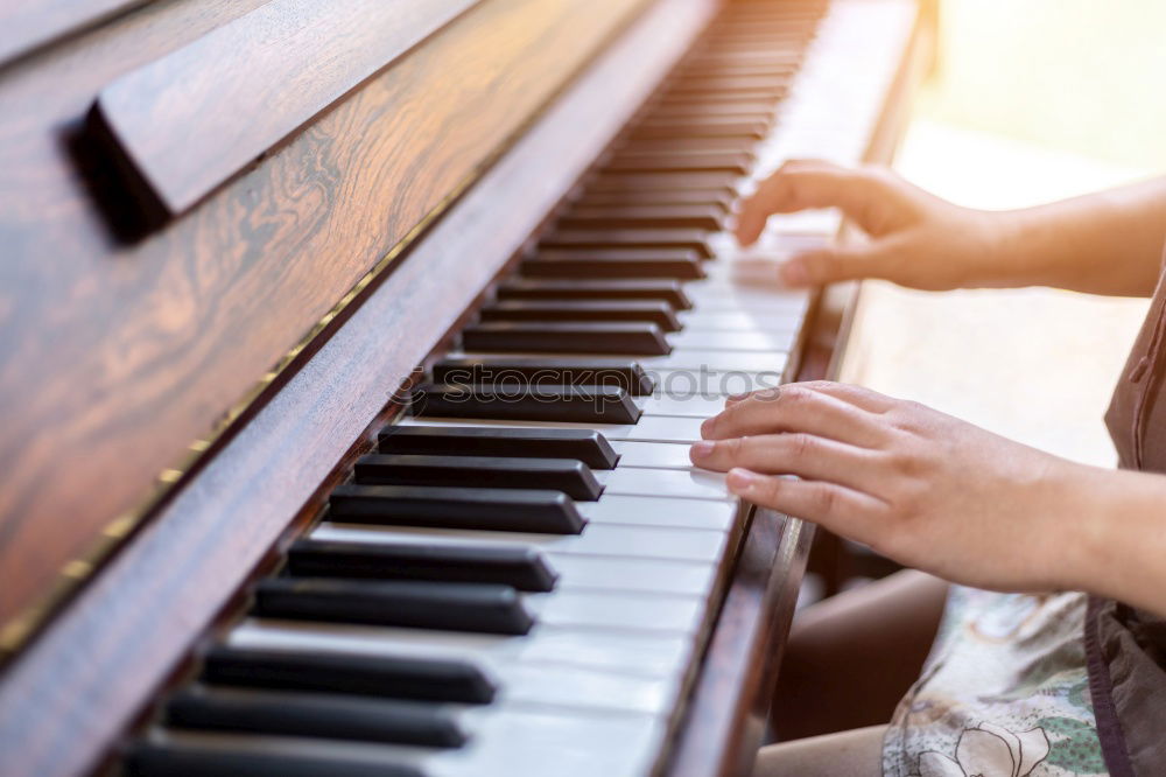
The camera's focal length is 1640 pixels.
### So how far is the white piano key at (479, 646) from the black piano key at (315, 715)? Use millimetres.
Roughly 58 millimetres

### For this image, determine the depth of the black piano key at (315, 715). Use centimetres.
Roughly 49 centimetres

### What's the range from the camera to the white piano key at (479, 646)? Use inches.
Roughly 20 inches

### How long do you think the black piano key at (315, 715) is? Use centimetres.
Roughly 9 centimetres

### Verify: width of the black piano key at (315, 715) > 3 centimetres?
No

